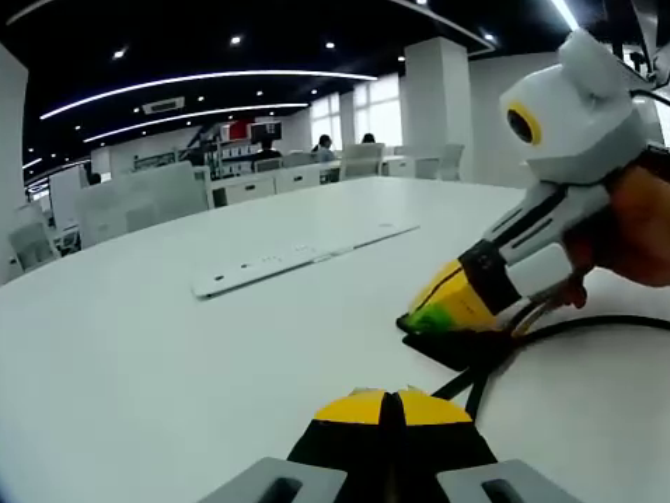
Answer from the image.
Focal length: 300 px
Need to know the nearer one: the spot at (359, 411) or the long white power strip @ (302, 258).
spot at (359, 411)
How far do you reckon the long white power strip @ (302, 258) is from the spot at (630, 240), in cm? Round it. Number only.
30
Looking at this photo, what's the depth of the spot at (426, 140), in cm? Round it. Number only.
403
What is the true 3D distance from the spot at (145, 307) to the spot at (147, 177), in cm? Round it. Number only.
74
